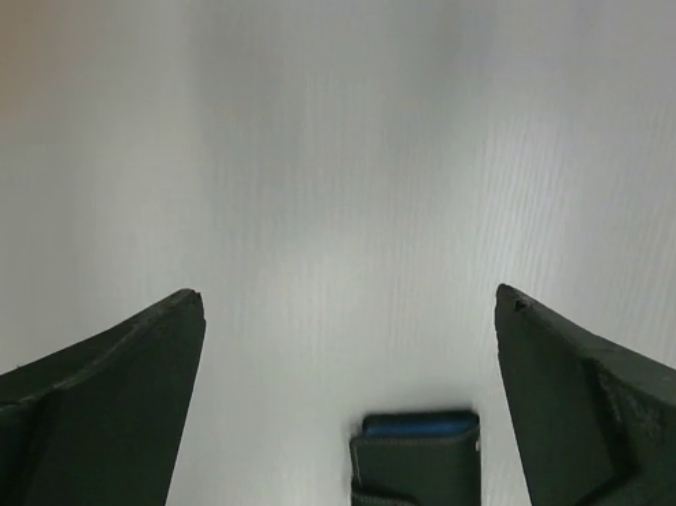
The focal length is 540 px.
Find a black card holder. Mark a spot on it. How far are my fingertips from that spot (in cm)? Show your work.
Where the fingertips would meet: at (346, 301), depth ≈ 14.9 cm
Black card holder: at (416, 498), depth ≈ 32.3 cm
Forward = object depth − fingertip depth = 32.3 − 14.9 = 17.4 cm
Right of the fingertips ≈ 4.3 cm
Down from the fingertips ≈ 14.2 cm
Total distance = √(forward² + right² + down²) = √(17.4² + 4.3² + 14.2²) = 22.9 cm
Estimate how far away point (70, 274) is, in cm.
29.1
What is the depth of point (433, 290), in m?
0.298
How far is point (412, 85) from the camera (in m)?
0.264
